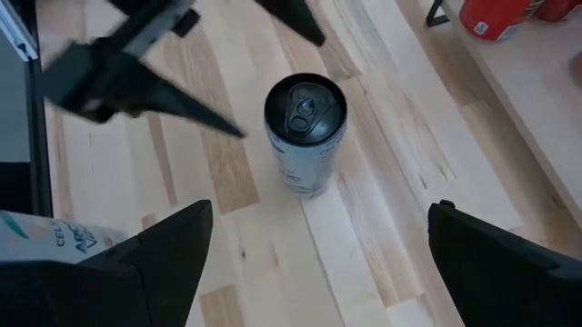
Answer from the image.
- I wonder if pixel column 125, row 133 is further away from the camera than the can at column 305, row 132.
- Yes
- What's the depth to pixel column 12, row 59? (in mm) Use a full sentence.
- Pixel column 12, row 59 sits 410mm from the camera.
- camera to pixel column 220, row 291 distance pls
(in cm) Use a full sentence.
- Pixel column 220, row 291 sits 31cm from the camera.
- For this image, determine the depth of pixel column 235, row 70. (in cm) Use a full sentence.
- In camera coordinates, pixel column 235, row 70 has a depth of 39cm.
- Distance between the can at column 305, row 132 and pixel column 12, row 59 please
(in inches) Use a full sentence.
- The vector from the can at column 305, row 132 to pixel column 12, row 59 has a length of 19in.
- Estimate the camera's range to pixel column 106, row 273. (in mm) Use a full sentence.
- Looking through the camera, pixel column 106, row 273 is about 55mm away.
